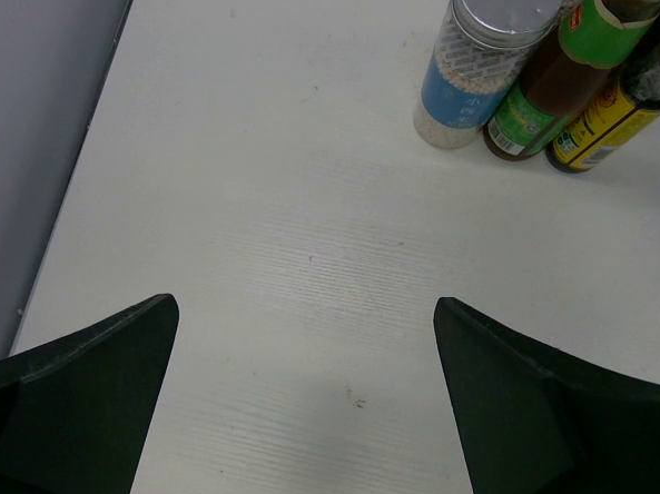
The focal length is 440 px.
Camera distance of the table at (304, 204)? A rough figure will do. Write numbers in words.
Thirty-six centimetres.
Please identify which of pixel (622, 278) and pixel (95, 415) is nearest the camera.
Pixel (95, 415).
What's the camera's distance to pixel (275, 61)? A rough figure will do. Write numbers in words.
Thirty-nine centimetres.
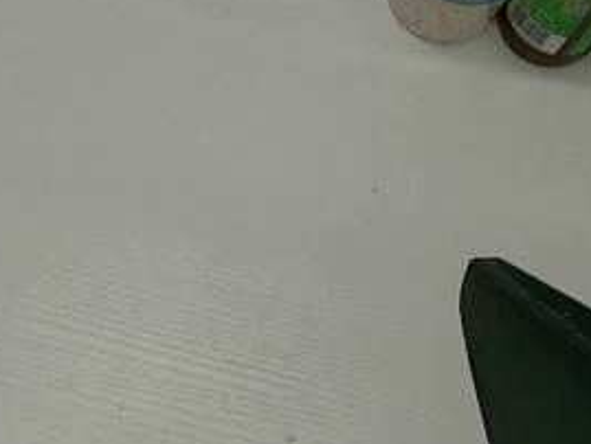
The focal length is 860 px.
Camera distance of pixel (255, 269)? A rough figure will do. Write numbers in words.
Thirty-nine centimetres.
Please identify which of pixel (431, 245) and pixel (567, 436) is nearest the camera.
Pixel (567, 436).
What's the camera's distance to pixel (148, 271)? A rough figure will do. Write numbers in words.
Thirty-nine centimetres.
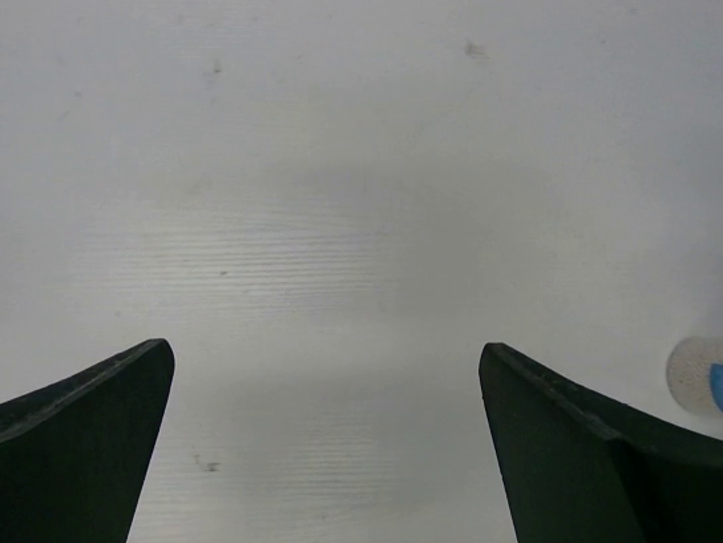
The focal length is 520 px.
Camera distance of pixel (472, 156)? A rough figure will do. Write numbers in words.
Thirty-nine centimetres.
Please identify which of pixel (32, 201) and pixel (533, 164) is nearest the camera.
Pixel (32, 201).
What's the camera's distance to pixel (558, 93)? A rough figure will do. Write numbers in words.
Forty-one centimetres.
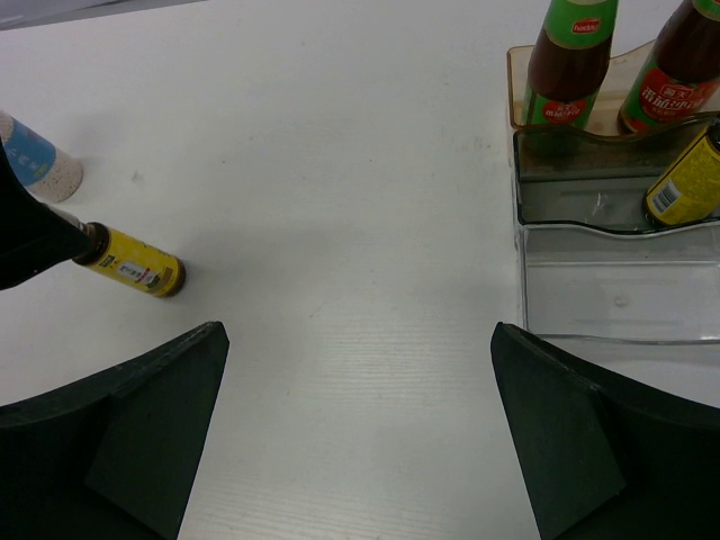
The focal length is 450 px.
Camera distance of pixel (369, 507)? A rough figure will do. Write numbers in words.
Thirty-three centimetres.
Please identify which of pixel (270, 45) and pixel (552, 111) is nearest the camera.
Pixel (552, 111).
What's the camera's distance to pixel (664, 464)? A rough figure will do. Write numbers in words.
Six centimetres.
